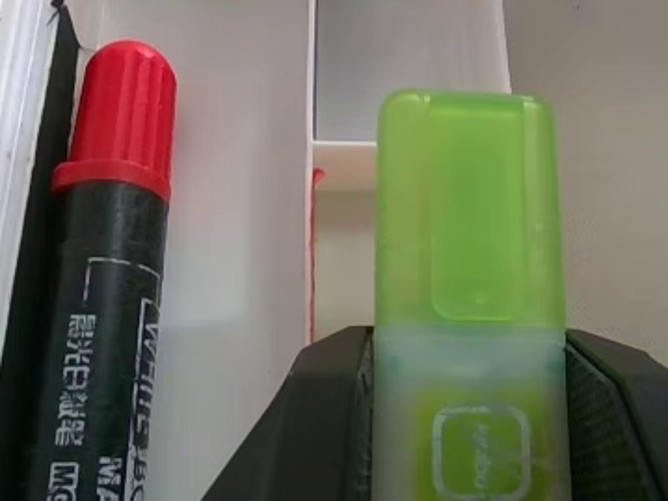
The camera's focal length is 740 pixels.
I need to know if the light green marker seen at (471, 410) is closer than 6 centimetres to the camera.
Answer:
No.
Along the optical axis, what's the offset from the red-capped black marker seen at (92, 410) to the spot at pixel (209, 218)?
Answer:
The camera's distance to the spot at pixel (209, 218) is greater than its distance to the red-capped black marker seen at (92, 410) by 2.9 centimetres.
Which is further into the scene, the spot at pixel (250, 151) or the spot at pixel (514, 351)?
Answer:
Seen from the camera, of the spot at pixel (250, 151) and the spot at pixel (514, 351) the further one is the spot at pixel (250, 151).
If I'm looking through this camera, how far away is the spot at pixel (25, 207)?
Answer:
The depth at the spot at pixel (25, 207) is 13.2 centimetres.
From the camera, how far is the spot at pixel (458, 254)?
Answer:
The distance between the lens and the spot at pixel (458, 254) is 9.6 centimetres.
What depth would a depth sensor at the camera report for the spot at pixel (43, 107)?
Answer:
In camera coordinates, the spot at pixel (43, 107) has a depth of 14.1 centimetres.
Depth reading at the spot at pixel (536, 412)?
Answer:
The spot at pixel (536, 412) is at a depth of 8.6 centimetres.
